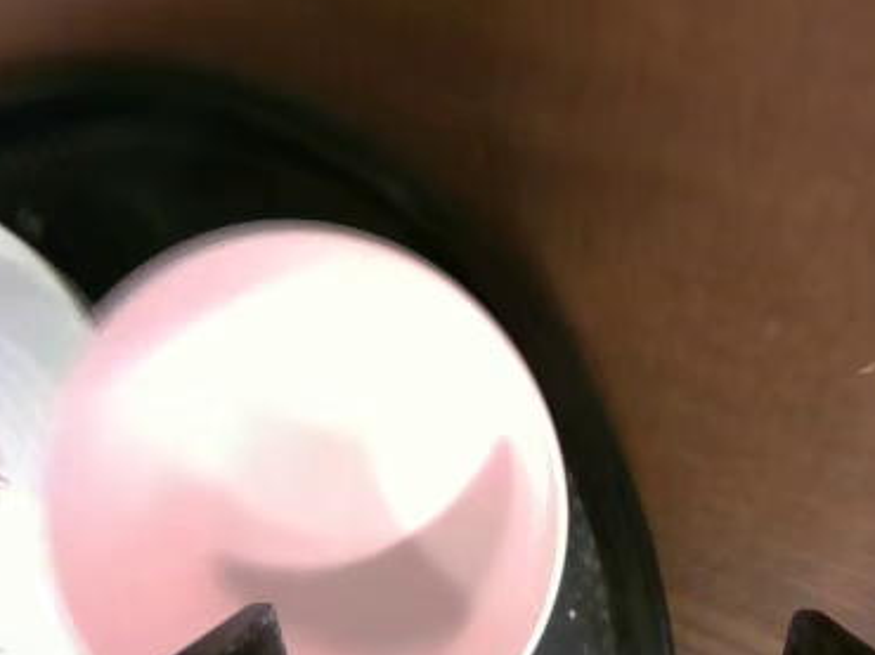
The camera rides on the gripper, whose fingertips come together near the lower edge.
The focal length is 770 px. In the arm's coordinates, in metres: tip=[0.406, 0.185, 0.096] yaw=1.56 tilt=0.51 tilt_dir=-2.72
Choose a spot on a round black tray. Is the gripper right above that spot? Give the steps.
Round black tray: pixel (114, 157)
Where the gripper would land: (616, 513)
Error right in the image: about -0.153 m
Error up in the image: about 0.102 m
Image right, in the arm's axes = (cos(yaw), sin(yaw)) = (cos(1.56), sin(1.56)) = (0.011, 1.000)
Image up, in the arm's axes = (-sin(yaw), cos(yaw)) = (-1.000, 0.011)
Move = error right * image right + error up * image up = -0.153 * (0.011, 1.000) + 0.102 * (-1.000, 0.011) = (-0.104, -0.152) m
Goal = tip + move = (0.406, 0.185) + (-0.104, -0.152) = (0.302, 0.033) m
Distance to move = sqrt((-0.104)^2 + (-0.152)^2) = 0.184 m
Lined up (within 0.02 m)? 0.184 >= 0.02, so no
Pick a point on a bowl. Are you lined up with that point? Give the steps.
Bowl: pixel (308, 464)
Where the gripper would land: (616, 513)
Error right in the image: about -0.085 m
Error up in the image: about 0.010 m
Image right, in the arm's axes = (cos(yaw), sin(yaw)) = (cos(1.56), sin(1.56)) = (0.011, 1.000)
Image up, in the arm's axes = (-sin(yaw), cos(yaw)) = (-1.000, 0.011)
Move = error right * image right + error up * image up = -0.085 * (0.011, 1.000) + 0.010 * (-1.000, 0.011) = (-0.011, -0.085) m
Goal = tip + move = (0.406, 0.185) + (-0.011, -0.085) = (0.395, 0.100) m
Distance to move = sqrt((-0.011)^2 + (-0.085)^2) = 0.086 m
Lined up (within 0.02 m)? 0.086 >= 0.02, so no
